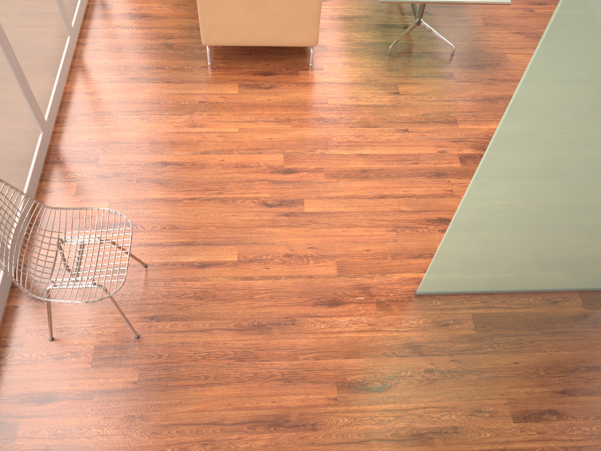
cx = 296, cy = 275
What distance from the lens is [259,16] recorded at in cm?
366

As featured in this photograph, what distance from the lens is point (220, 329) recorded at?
281 cm

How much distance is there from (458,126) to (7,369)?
3255 millimetres

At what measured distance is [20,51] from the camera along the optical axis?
10.0 feet

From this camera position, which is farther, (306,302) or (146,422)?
(306,302)

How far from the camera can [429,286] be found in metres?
2.90

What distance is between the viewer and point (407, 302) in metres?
2.95

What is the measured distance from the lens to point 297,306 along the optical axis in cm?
290

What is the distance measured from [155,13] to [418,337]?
11.2 ft

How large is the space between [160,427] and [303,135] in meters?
2.16

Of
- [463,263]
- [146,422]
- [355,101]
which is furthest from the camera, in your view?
[355,101]

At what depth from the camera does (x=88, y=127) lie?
3.56m

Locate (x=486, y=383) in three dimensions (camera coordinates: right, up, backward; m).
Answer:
(1.00, -0.56, -2.72)

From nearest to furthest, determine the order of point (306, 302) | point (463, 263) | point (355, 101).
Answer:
1. point (463, 263)
2. point (306, 302)
3. point (355, 101)

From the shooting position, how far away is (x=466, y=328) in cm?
288

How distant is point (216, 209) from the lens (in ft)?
10.6

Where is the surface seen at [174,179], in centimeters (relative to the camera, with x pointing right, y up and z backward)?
(-79, 62, -335)

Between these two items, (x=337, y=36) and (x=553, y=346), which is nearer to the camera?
(x=553, y=346)

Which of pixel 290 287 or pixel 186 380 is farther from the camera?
pixel 290 287

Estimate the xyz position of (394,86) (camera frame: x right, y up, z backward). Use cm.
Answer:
(74, 144, -395)

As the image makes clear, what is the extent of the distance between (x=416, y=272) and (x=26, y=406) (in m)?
2.20

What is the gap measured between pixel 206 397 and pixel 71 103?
2.41 meters

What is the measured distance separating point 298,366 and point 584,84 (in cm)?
176
